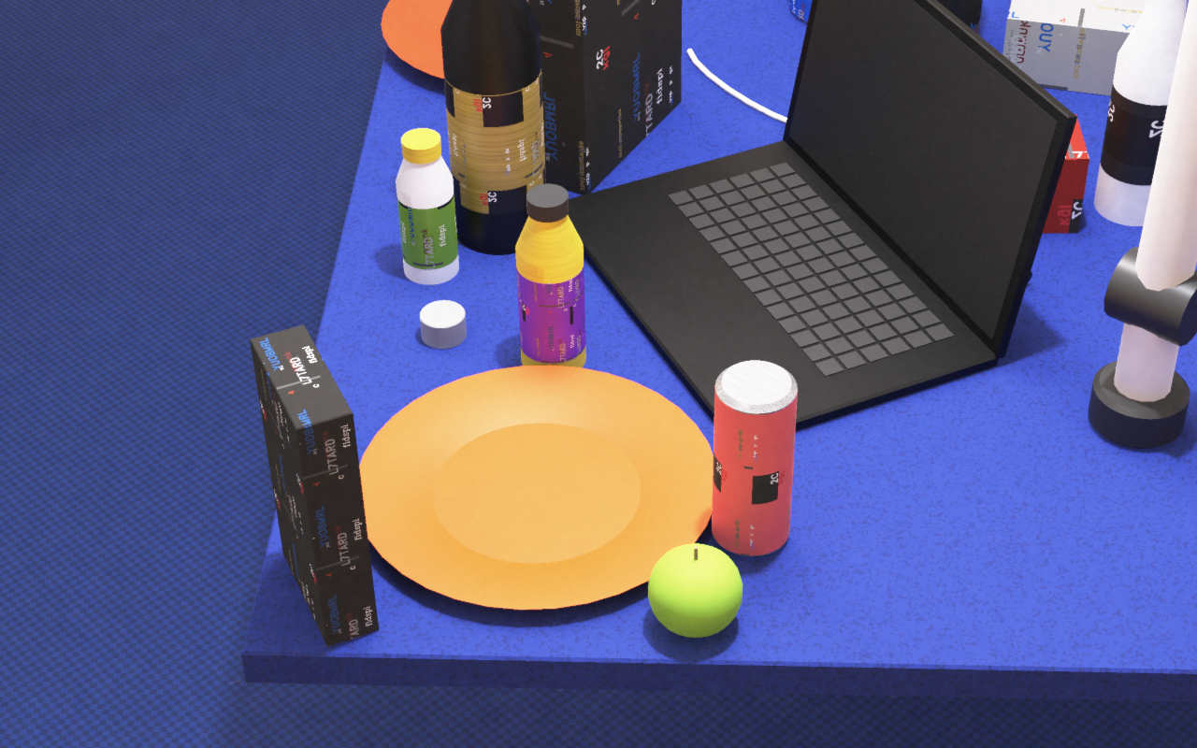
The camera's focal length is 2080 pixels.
- the box @ 1070,41 depth (from camera): 6.0 ft
- the cylinder @ 443,324/the surface at 373,76 farther from lens: The surface at 373,76
- lens-to-bottle @ 426,210 distance: 5.3 ft
- the surface at 117,68/the surface at 504,228 farther from lens: The surface at 117,68
- the laptop @ 848,219 behind the surface at 545,493 (depth): 0.8 ft
- the surface at 467,76 depth estimate: 5.2 ft
- the surface at 874,189 observed depth: 5.5 ft
